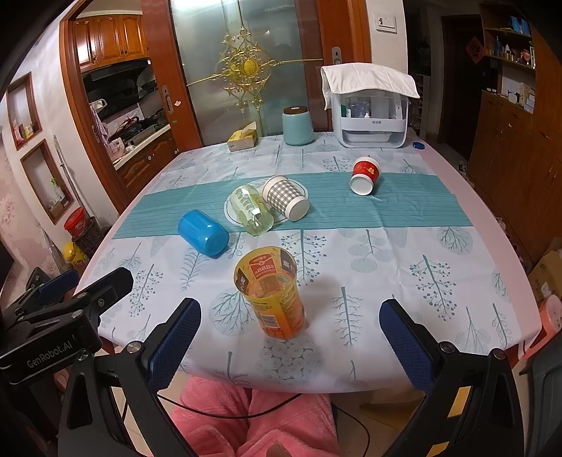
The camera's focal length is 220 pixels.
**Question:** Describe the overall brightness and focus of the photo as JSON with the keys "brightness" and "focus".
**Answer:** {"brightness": "well lit", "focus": "mostly sharp"}

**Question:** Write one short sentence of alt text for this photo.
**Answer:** A gripper reaches over a dining table with colourful cups on a leaf-patterned cover.

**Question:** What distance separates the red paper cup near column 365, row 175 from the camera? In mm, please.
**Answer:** It's roughly 549 mm from the lens.

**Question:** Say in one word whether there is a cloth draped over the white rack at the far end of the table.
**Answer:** Yes

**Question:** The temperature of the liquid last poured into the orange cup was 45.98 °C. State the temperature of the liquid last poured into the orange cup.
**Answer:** 45.98 °C

